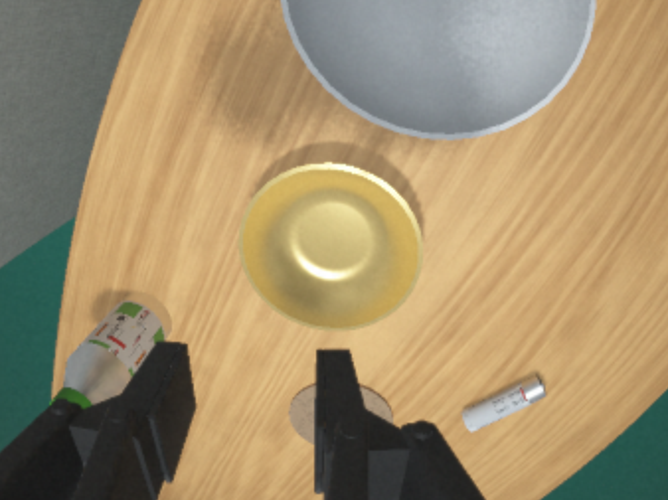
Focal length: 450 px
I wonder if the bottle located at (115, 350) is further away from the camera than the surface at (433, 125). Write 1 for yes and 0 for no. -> 1
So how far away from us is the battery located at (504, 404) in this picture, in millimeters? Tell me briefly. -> 331 mm or so.
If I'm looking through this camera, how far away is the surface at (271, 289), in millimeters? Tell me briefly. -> Close to 300 mm.
